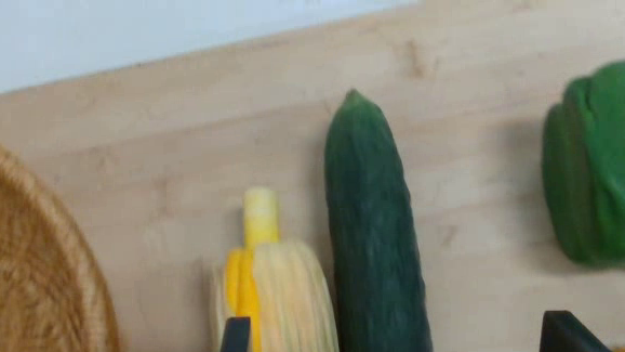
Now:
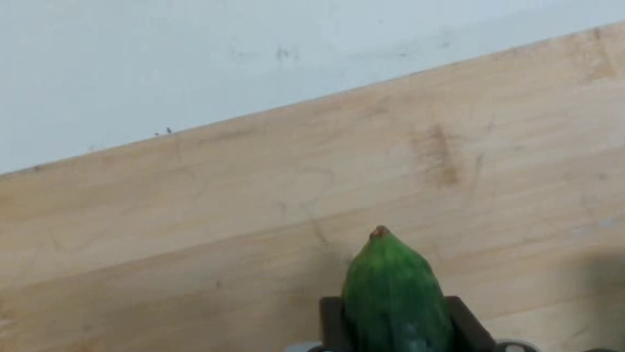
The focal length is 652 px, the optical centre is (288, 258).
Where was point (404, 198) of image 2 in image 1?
[386, 86]
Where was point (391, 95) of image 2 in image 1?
[381, 20]
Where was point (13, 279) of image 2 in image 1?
[118, 135]
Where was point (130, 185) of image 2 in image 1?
[200, 76]
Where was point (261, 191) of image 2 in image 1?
[288, 81]
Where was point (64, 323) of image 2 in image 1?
[151, 163]
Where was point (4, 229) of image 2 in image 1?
[114, 103]
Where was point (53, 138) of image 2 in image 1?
[147, 50]
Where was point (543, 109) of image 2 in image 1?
[482, 30]
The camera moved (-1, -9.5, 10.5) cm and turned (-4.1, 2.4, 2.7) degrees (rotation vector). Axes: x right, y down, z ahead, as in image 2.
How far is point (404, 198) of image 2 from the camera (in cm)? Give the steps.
In image 1: (386, 86)
Lens distortion: small
With the camera's turn undone = (386, 86) rotated by (4.1, -2.4, -2.7) degrees = (351, 32)
Disparity in y = 32 - 198 = -166 px
Pixels from centre = 32 - 258 = -226 px
Depth = (focal length · move down - pixels from centre · move ahead) / disparity = (652 · (-9.5) - (-226) · 10.5) / (-166) = (-6194 - (-2373)) / (-166) = -3821 / (-166) = 23.0 cm
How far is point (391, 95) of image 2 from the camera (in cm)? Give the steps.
In image 1: (381, 20)
Lens distortion: small
With the camera's turn undone = (381, 20) rotated by (4.1, -2.4, -2.7) degrees = (343, -37)
Disparity in y = -37 - 95 = -132 px
Pixels from centre = -37 - 258 = -295 px
Depth = (focal length · move down - pixels from centre · move ahead) / disparity = (652 · (-9.5) - (-295) · 10.5) / (-132) = (-6194 - (-3097.5)) / (-132) = -3096.5 / (-132) = 23.5 cm
